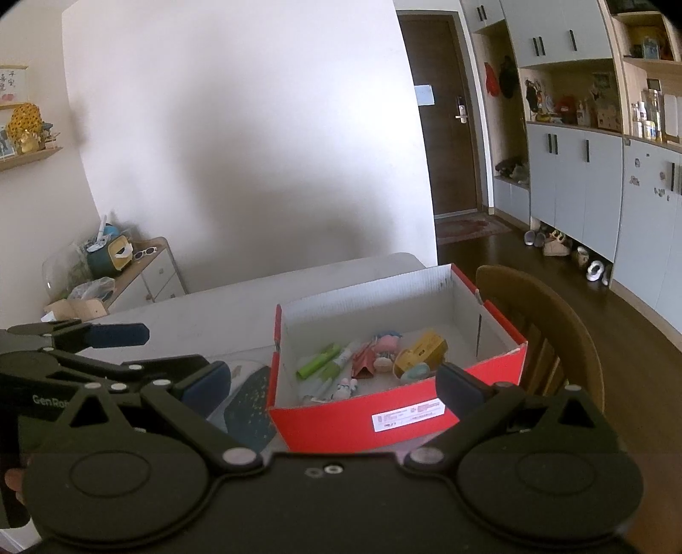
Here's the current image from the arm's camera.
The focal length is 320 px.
Measured point to point, the low dresser near <145, 273> and the round dark blue patterned mat near <247, 405> are 975 mm apart.
Along the optical axis, the low dresser near <145, 273> lies beyond the round dark blue patterned mat near <247, 405> by 693 mm.
The distance from the camera to the yellow toy near <426, 350> comes out to 387 mm.
The scene depth at the green marker near <318, 362> is 459 mm.
Weighing point <265, 237> against point <374, 306> for camera distance, the nearer is point <374, 306>.
As far as I can tell, the wooden chair near <550, 324> is 444 mm from the camera.
The yellow toy near <426, 350> and the wooden chair near <550, 324> sit about 254 mm from each other.
